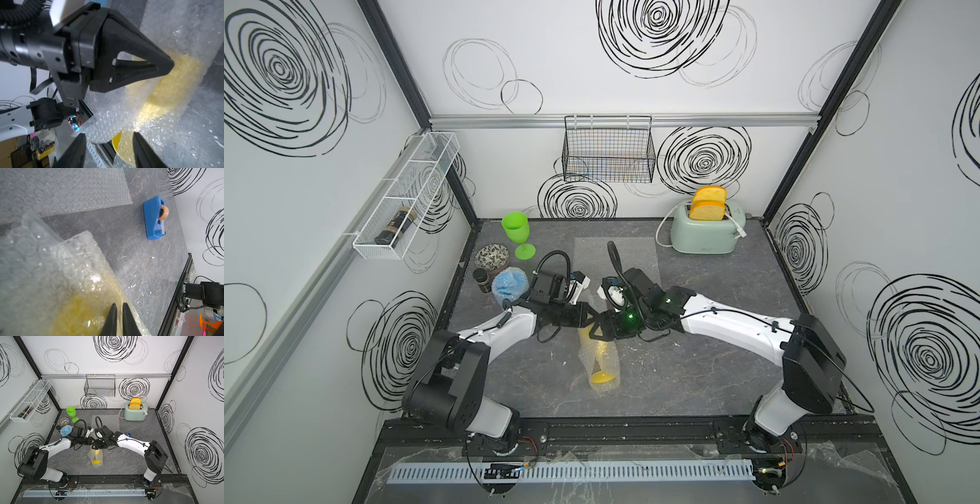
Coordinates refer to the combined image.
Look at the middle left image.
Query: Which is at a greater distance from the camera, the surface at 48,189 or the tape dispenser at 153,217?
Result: The tape dispenser at 153,217
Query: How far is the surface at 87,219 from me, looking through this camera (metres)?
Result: Around 0.176 m
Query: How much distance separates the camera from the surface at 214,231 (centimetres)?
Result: Around 47.9 cm
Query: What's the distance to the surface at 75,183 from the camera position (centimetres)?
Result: Around 17.0 cm
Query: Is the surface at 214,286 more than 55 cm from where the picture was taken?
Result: Nope
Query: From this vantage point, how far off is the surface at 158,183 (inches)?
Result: Around 15.9 in
